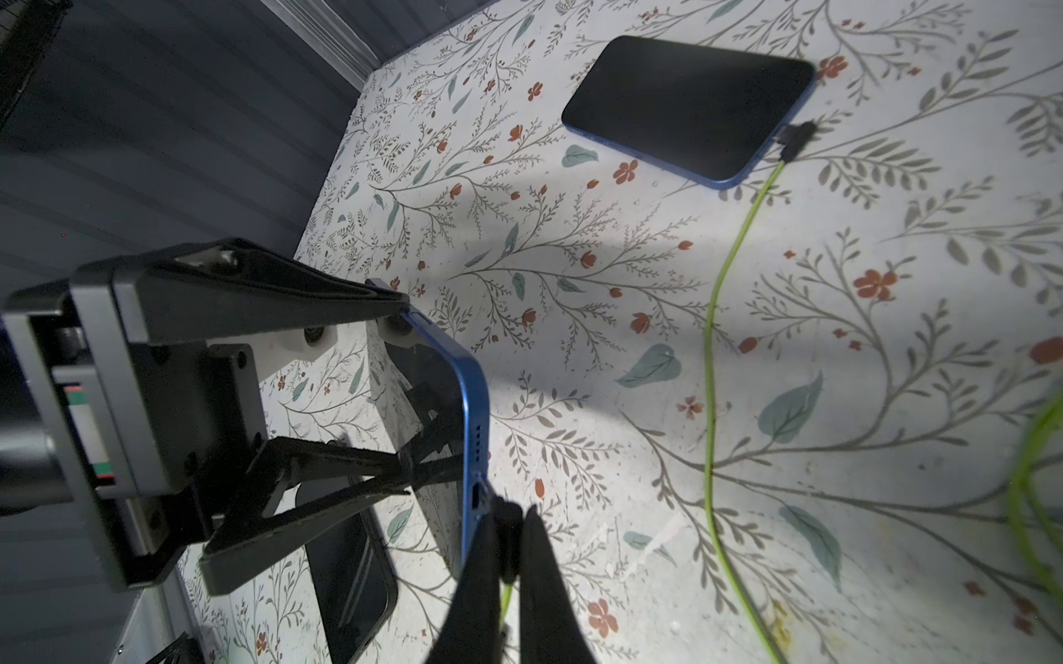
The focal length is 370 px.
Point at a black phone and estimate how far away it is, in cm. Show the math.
Position in the image: (692, 107)
Edges: (661, 167), (709, 47)
Size in the image = sqrt((709 - 661)**2 + (167 - 47)**2) = 129 px
True size ~ 7.8 cm
Depth = focal length * true size / size in the image = 370 * 7.8 / 129 = 22.4 cm
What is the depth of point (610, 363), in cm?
21.1
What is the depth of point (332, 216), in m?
0.512
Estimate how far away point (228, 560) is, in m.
0.123
